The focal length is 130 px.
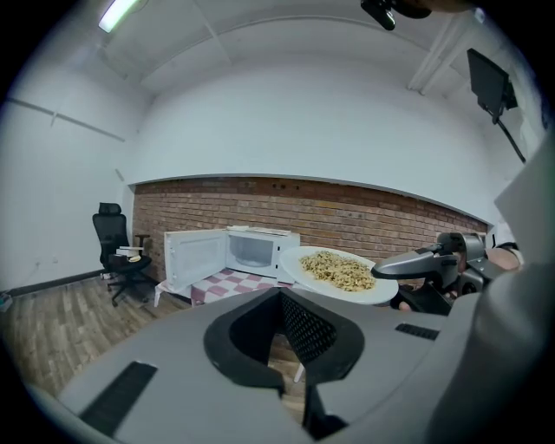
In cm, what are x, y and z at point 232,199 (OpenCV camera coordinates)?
(-40.9, -21.6, 115.8)

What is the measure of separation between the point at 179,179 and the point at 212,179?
501mm

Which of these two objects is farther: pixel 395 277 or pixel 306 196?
pixel 306 196

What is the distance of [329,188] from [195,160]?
4.131 ft

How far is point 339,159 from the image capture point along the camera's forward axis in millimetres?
852

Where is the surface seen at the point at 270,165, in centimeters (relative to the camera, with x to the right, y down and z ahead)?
(-4.9, -44.4, 94.6)

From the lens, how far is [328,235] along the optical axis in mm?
1016

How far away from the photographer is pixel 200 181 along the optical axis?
1222 mm

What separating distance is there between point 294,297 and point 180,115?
2.117 m

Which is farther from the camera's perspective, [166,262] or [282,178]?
[282,178]

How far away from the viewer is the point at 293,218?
3.487ft

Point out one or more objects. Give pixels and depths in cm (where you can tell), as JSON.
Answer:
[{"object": "microwave", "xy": [256, 250], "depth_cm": 98.0}, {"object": "noodles", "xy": [336, 269]}]

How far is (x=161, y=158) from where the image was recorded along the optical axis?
1176mm

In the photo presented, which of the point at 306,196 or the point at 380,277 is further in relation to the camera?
the point at 306,196

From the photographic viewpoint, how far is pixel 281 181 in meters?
1.074

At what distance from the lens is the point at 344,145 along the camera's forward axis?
836 millimetres

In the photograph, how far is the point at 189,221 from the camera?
126.0cm

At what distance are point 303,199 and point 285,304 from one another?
3.312 feet
